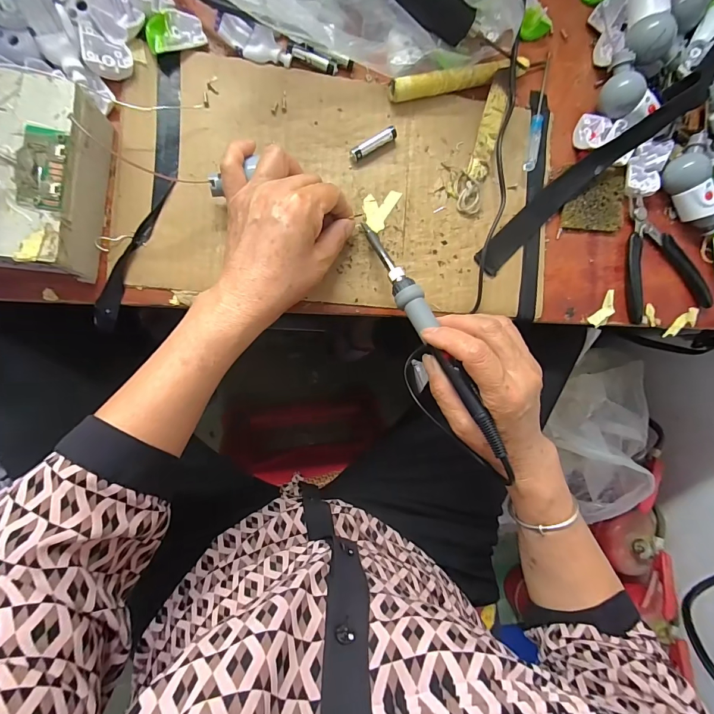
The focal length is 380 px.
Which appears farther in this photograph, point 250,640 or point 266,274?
point 266,274

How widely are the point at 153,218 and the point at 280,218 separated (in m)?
0.12

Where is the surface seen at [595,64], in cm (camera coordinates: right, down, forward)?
(22.5, -27.6, 35.6)

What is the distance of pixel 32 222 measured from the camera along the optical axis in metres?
0.24

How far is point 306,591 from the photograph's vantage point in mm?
226

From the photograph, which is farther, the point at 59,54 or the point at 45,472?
the point at 59,54

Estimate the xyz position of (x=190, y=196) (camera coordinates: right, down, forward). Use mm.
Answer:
(-134, -129, 302)

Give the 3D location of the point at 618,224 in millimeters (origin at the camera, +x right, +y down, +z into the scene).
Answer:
(248, -125, 356)

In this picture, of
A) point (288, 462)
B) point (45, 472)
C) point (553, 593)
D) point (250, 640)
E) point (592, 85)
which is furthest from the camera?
point (288, 462)

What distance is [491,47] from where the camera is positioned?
32.7cm

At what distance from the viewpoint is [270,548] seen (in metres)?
0.34

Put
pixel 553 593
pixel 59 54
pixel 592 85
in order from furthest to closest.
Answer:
pixel 592 85, pixel 553 593, pixel 59 54

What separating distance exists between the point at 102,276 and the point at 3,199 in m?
0.07

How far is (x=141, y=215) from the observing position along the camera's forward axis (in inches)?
11.62

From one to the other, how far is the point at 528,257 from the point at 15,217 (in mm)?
391

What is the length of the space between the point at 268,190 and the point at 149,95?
0.15m

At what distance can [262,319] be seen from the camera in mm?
259

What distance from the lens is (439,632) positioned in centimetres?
20.4

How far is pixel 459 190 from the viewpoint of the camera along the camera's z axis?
1.091 ft

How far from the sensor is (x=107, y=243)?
29.5 cm

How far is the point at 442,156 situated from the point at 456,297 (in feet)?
0.41

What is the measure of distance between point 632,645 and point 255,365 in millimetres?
907

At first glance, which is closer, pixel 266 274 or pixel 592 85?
pixel 266 274
